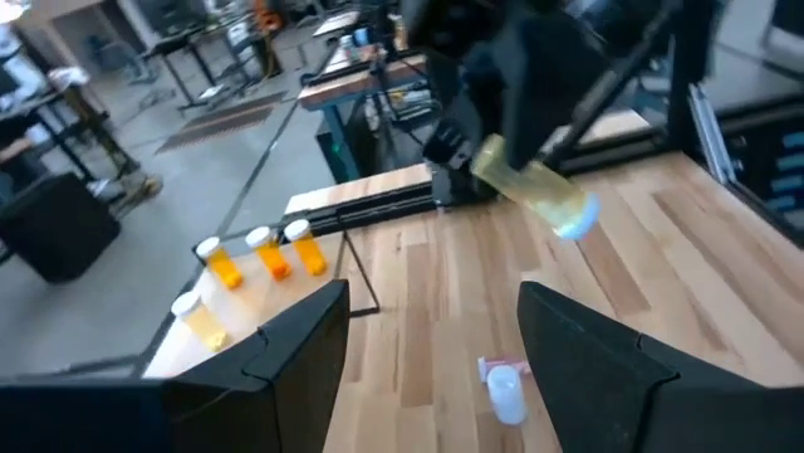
Determine whether the yellow bottle seen at x=297, y=230 is within 20 cm of the end-effector fingertips.
[a] Yes [b] No
=> b
